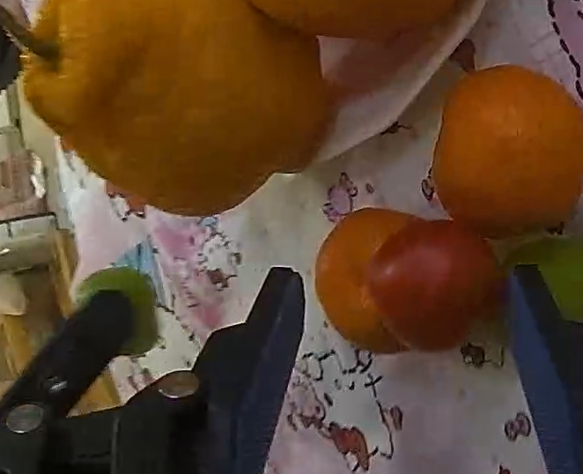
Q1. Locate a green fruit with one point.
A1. column 564, row 270

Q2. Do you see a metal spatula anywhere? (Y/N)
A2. N

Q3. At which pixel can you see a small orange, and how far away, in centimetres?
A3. column 349, row 277, 16.0 centimetres

